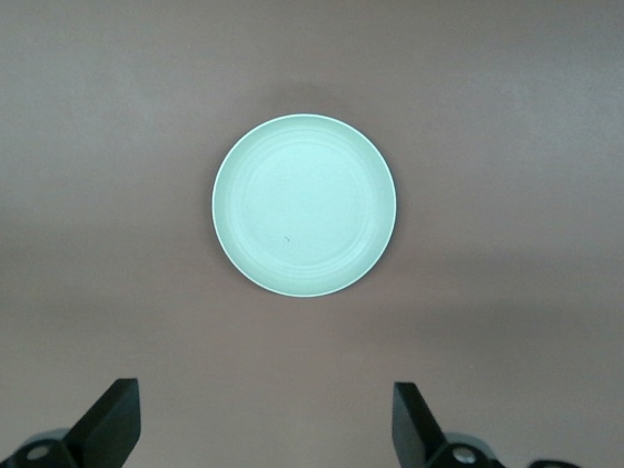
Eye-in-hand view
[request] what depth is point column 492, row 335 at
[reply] 57.3 cm
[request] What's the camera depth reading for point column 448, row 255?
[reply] 55.9 cm
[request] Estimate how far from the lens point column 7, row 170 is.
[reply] 54.4 cm
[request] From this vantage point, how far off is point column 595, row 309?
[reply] 56.5 cm
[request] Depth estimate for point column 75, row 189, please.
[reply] 54.8 cm
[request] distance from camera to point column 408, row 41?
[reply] 51.9 cm
